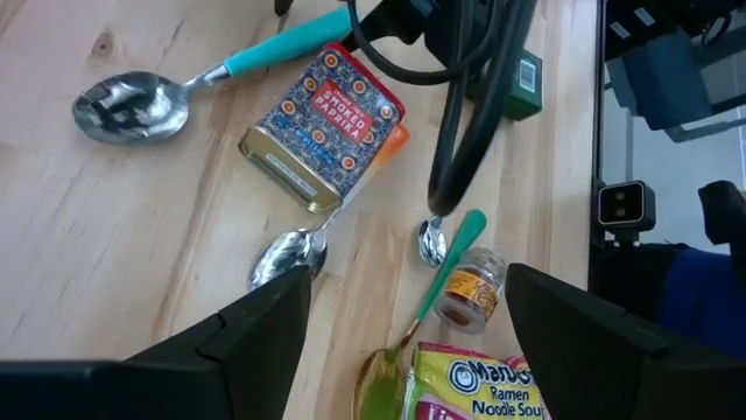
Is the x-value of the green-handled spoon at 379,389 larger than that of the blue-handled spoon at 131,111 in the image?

Yes.

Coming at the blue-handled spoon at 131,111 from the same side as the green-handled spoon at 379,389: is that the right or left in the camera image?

Right.

